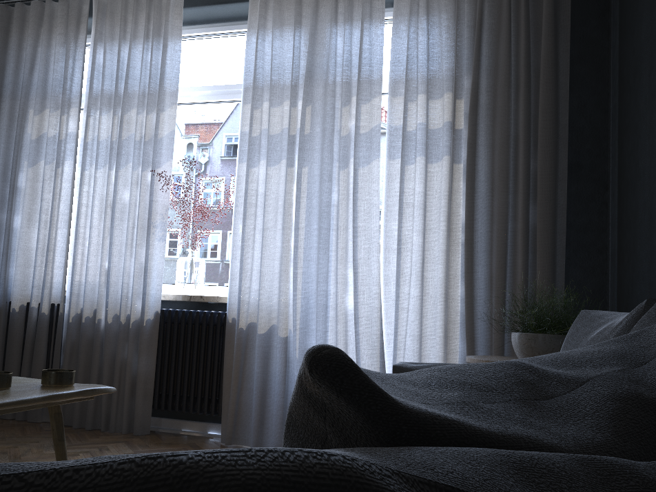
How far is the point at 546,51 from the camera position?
318cm

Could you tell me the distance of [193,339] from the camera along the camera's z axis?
362 centimetres

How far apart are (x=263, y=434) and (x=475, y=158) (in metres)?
1.88

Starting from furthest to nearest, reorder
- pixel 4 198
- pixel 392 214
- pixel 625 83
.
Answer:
pixel 4 198, pixel 392 214, pixel 625 83

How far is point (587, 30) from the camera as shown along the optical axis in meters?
3.35

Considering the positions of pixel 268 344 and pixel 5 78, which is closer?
pixel 268 344

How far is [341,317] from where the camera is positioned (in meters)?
3.24

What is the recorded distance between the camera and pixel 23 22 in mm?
4218

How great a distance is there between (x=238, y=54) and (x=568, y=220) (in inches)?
94.2

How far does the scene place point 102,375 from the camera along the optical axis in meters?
3.68

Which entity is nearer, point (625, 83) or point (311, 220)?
point (625, 83)

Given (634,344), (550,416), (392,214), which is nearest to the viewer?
(550,416)

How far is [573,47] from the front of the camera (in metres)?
3.36

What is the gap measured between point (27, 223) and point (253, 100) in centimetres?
171

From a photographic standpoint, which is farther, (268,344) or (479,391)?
(268,344)

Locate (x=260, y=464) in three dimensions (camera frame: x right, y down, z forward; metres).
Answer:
(-0.03, 0.08, 0.23)

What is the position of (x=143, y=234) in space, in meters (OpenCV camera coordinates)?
(-1.11, -0.07, 3.70)

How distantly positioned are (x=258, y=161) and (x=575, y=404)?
3.18m

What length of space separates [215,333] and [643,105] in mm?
2480

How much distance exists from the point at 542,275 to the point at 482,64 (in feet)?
3.82

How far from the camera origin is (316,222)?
343 cm

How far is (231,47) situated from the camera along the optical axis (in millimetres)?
4176

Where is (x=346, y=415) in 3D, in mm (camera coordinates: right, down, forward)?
(12, 108, 386)
